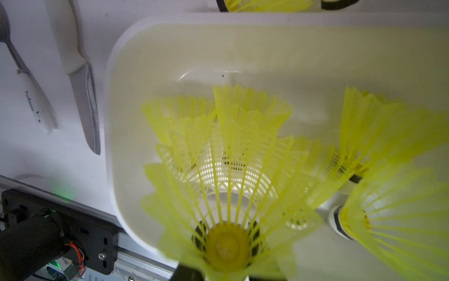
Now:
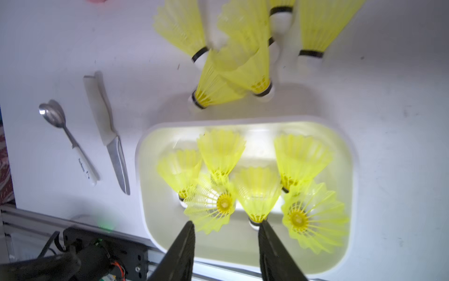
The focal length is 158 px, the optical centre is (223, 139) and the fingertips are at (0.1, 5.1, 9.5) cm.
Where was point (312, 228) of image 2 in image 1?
[386, 240]
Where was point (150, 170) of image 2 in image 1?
[131, 110]
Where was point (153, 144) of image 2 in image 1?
[140, 64]
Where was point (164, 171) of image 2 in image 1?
[155, 117]
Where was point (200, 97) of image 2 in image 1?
[228, 1]
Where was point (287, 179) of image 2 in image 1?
[350, 159]
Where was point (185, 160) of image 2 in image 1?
[189, 110]
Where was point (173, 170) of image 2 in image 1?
[169, 119]
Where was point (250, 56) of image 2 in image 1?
out of view
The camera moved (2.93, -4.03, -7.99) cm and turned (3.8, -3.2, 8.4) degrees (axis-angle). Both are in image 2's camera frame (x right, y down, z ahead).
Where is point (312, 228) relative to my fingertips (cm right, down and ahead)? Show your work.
Match in image 1: (386, 240)
Lens distortion: small
With the camera's turn undone = (386, 240) rotated by (-3.8, 3.2, -8.4) degrees = (429, 234)
Shift in x = 429 - 312 = 117 px
Pixels from centre = 429 - 223 = 206 px
Depth = (focal length · move right - pixels from centre · move ahead) / shift = (158 · 2.93 - 206 · (-7.99)) / 117 = (462.94 - (-1645.94)) / 117 = 2108.88 / 117 = 18.0 cm
Right of the camera ≈ 10.1 cm
Down from the camera ≈ 9.5 cm
From the fingertips = (right, down, depth) - fingertips = (10.1, 9.5, 18.0) - (0.1, 5.1, 9.5) = (10.0, 4.4, 8.5) cm
Between the fingers? no
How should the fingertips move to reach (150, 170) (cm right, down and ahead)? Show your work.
Match in image 1: (131, 110)
Lens distortion: small, but non-square pixels can throw off triangulation
Estimated depth ≈ 20.3 cm
Right of the camera ≈ -9.4 cm
Down from the camera ≈ 3.7 cm
From the fingertips = (right, down, depth) - fingertips = (-9.4, 3.7, 20.3) - (0.1, 5.1, 9.5) = (-9.5, -1.4, 10.8) cm
Between the fingers? no
